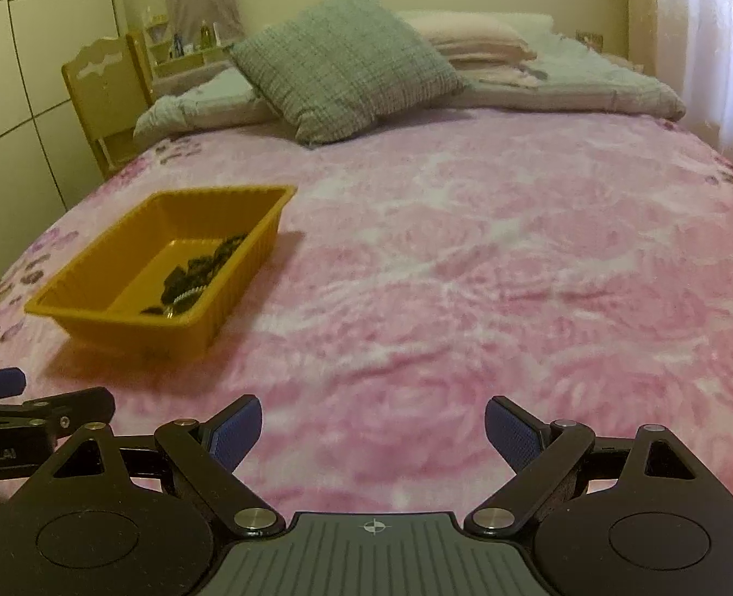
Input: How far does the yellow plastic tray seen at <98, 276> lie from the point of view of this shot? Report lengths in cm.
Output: 38.1 cm
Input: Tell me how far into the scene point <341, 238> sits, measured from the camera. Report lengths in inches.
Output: 18.6 in
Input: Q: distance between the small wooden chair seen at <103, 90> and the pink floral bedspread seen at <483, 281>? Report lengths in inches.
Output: 61.8 in
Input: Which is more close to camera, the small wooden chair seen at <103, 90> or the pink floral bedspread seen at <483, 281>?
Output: the pink floral bedspread
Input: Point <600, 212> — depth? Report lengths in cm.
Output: 47.6 cm
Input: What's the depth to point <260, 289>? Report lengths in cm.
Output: 39.7 cm
